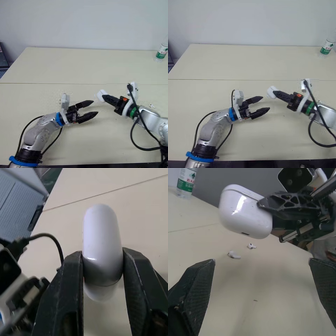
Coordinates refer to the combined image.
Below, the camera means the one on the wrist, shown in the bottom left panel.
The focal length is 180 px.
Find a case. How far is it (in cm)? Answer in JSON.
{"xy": [100, 250], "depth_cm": 8.6}
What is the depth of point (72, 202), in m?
0.515
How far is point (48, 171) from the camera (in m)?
1.053
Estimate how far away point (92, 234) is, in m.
0.094
